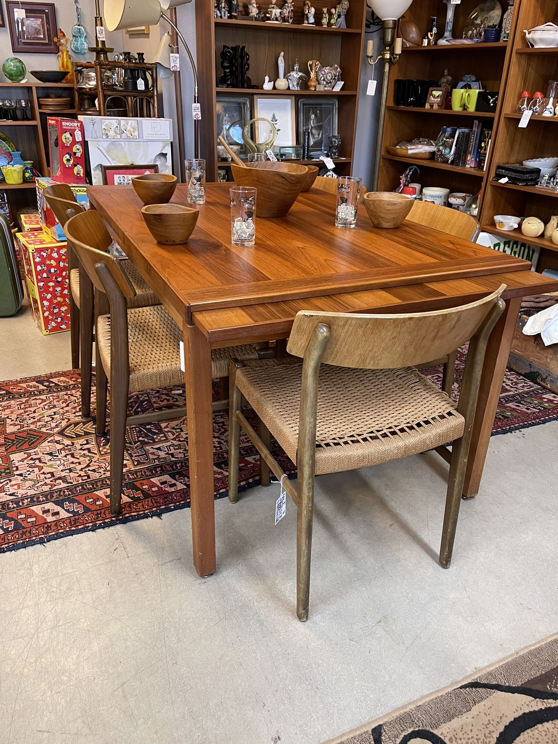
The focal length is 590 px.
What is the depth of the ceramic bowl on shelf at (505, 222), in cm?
322.9
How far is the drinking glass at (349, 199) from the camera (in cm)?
185.7
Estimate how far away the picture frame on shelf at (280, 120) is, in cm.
386.1
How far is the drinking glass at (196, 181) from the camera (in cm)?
207.4
